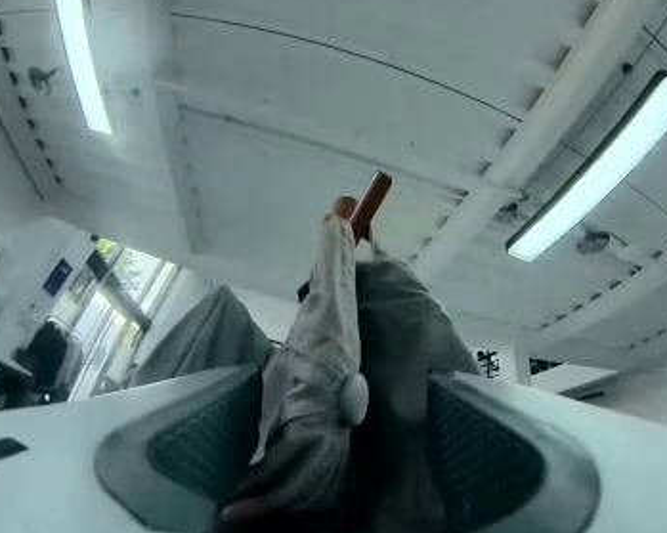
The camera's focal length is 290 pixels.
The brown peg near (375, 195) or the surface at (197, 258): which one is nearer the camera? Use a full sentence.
For the brown peg near (375, 195) versus the surface at (197, 258), closer to the camera is the brown peg near (375, 195).

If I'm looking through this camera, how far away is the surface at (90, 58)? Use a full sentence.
Looking through the camera, the surface at (90, 58) is about 0.88 meters away.

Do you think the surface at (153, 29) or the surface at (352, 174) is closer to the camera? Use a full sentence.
Of the surface at (153, 29) and the surface at (352, 174), nearest the camera position is the surface at (153, 29).

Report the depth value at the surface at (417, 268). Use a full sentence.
By my estimate, the surface at (417, 268) is 2.22 meters from the camera.

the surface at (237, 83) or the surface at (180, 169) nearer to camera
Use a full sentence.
In the comparison between the surface at (237, 83) and the surface at (180, 169), the closer to the camera is the surface at (237, 83).

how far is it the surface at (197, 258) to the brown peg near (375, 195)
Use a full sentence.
The 3D distance between the surface at (197, 258) and the brown peg near (375, 195) comes to 2.79 meters.

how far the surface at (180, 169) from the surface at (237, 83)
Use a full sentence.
The segment joining the surface at (180, 169) and the surface at (237, 83) has a length of 0.81 meters.

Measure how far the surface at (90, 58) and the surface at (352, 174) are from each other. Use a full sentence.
The 3D distance between the surface at (90, 58) and the surface at (352, 174) comes to 1.53 meters.

